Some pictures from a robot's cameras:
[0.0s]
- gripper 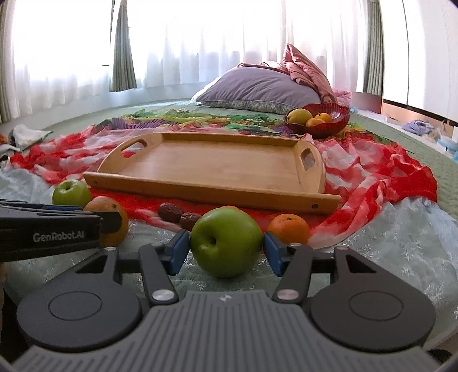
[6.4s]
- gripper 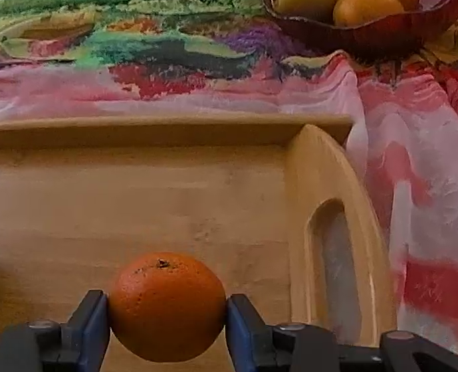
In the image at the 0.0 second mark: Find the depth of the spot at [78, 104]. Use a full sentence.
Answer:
In camera coordinates, the spot at [78, 104] has a depth of 1267 mm.
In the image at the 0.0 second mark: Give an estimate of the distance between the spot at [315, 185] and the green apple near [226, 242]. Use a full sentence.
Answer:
The actual distance between the spot at [315, 185] and the green apple near [226, 242] is close to 182 mm.
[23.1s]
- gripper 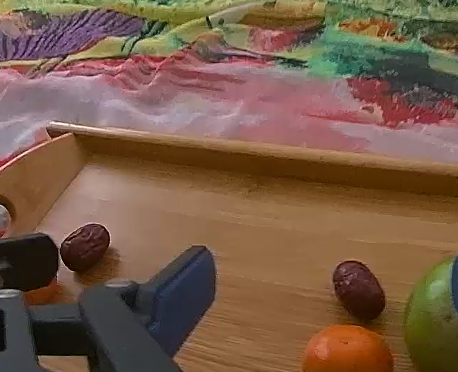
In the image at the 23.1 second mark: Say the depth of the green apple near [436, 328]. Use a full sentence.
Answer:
The z-distance from the camera to the green apple near [436, 328] is 181 mm.
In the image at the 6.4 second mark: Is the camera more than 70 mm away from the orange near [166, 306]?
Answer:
Yep
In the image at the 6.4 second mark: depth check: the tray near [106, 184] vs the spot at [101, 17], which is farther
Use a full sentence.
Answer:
As for the tray near [106, 184] and the spot at [101, 17], the farther away is the spot at [101, 17].
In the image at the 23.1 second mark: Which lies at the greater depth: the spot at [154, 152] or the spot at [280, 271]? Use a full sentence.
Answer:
In terms of distance to the camera, between the spot at [154, 152] and the spot at [280, 271] the larger belongs to the spot at [154, 152].
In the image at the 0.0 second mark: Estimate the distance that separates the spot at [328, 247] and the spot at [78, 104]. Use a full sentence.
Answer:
A string stretched from the spot at [328, 247] to the spot at [78, 104] would measure 1766 mm.
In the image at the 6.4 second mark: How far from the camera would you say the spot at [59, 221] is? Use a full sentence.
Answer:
The distance from the camera to the spot at [59, 221] is 261 mm.
